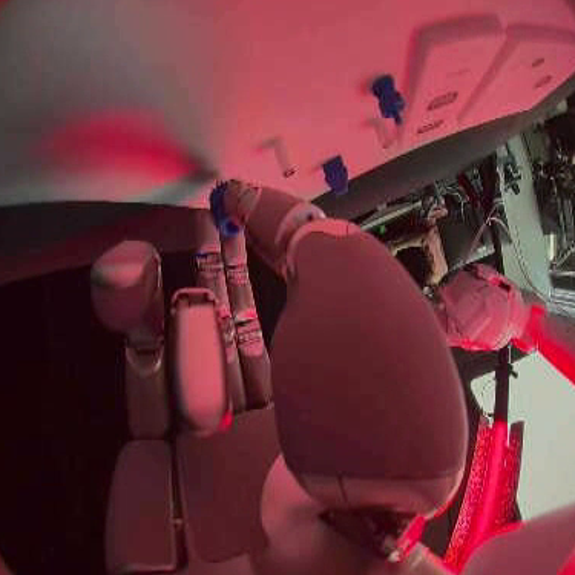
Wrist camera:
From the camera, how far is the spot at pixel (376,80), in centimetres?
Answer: 8.8
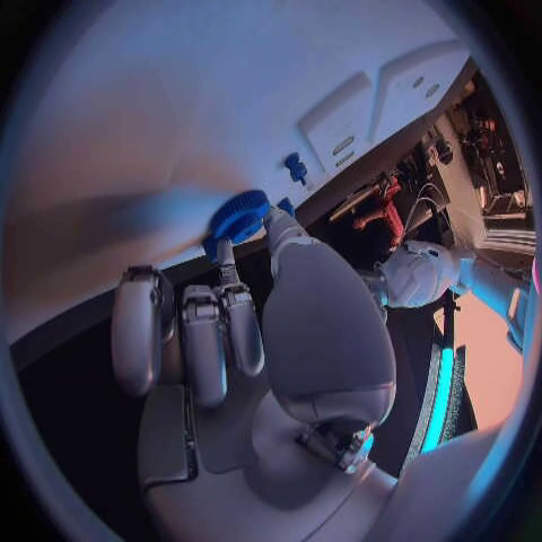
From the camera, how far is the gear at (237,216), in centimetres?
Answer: 13.3
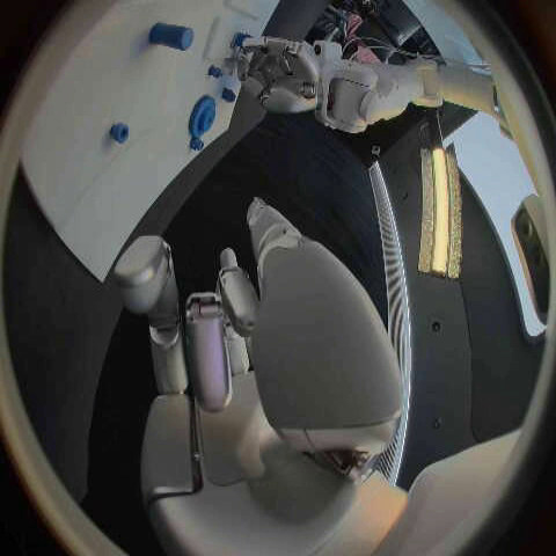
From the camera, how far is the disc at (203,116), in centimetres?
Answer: 18.4
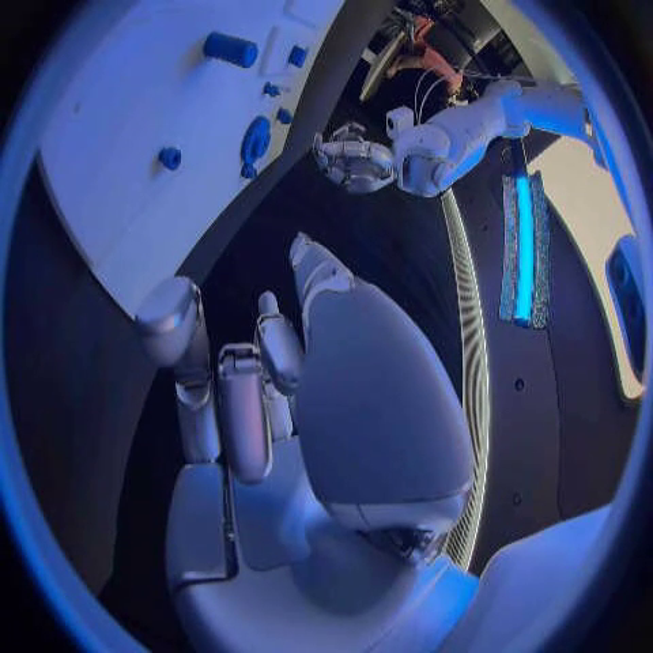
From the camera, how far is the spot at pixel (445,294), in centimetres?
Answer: 143.3
